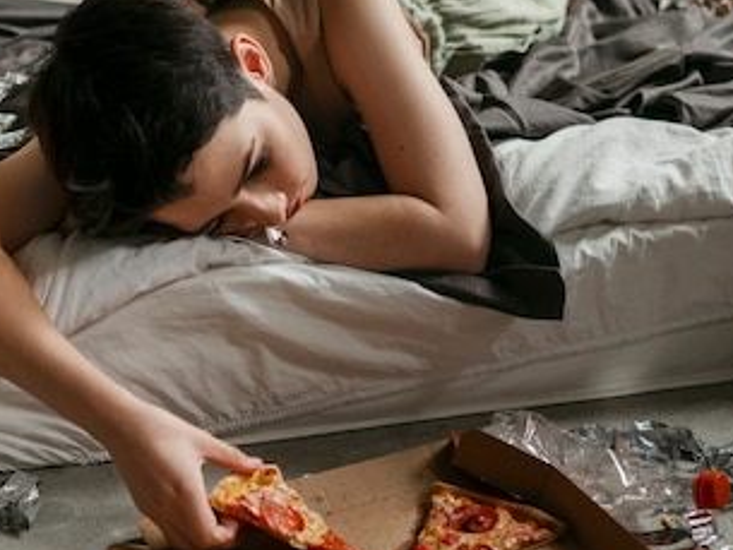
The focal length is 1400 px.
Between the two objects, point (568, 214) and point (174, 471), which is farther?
point (568, 214)

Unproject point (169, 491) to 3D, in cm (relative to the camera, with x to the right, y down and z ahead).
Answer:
(-20, 22, 139)

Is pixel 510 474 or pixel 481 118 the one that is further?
pixel 481 118

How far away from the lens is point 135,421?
1425 millimetres

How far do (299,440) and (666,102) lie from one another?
735mm

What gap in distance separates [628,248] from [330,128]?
41 cm

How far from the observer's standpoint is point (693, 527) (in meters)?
1.55

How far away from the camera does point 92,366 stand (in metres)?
1.53

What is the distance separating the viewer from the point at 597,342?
1.81 meters

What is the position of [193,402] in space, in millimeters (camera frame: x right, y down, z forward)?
(-212, 156, 1719)

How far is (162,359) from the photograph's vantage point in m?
1.69

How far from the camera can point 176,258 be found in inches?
65.1

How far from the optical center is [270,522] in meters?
1.40

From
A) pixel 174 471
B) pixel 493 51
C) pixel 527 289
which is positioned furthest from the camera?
pixel 493 51

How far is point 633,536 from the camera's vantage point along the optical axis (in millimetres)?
1384

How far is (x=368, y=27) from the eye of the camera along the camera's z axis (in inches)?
67.2

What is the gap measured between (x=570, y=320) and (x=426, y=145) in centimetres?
31

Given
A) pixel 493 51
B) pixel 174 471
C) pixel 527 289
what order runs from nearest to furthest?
1. pixel 174 471
2. pixel 527 289
3. pixel 493 51

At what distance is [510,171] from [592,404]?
0.33 m

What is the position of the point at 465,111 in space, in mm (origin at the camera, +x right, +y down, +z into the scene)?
(126, -209, 1805)

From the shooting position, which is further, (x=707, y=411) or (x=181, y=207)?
(x=707, y=411)

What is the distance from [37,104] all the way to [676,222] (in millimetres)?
814

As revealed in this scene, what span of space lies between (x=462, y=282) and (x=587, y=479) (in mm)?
286
